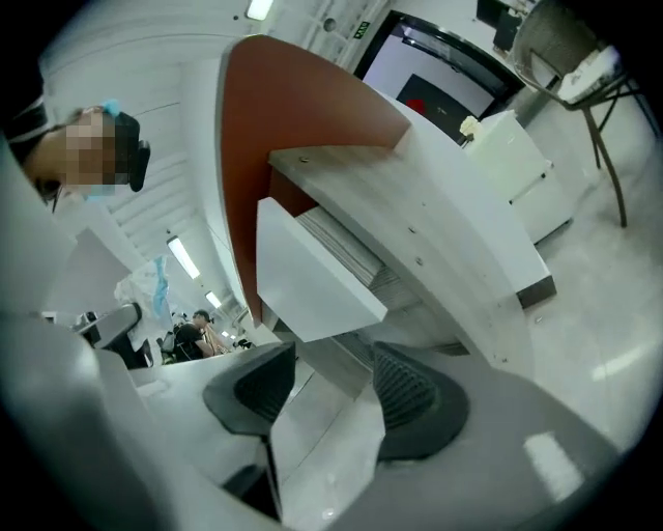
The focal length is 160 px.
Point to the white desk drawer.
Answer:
[310,274]

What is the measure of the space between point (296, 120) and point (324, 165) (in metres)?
0.05

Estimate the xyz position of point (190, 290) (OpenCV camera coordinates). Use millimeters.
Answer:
(-3302, 650, 2936)

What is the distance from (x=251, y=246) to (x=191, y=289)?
4243 millimetres

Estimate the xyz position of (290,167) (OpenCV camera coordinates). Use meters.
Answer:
(-0.031, -0.075, 0.109)

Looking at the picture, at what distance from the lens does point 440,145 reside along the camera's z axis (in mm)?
292

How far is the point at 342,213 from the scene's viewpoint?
4.24 inches

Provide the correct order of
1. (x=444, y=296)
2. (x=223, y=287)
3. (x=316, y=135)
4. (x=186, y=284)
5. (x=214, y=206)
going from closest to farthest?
(x=444, y=296)
(x=316, y=135)
(x=214, y=206)
(x=186, y=284)
(x=223, y=287)

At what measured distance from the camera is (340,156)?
159 millimetres

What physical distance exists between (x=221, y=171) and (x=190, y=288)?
14.125ft

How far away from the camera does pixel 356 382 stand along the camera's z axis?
2.408ft

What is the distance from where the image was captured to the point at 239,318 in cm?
144.8

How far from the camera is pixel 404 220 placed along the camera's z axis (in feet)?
0.45

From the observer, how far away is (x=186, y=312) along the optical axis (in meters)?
3.17

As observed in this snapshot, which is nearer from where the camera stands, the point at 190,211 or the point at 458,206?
the point at 458,206

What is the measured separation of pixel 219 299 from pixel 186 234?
2952mm

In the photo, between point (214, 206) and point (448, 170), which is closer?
point (448, 170)

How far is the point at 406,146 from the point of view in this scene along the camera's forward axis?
0.34 meters
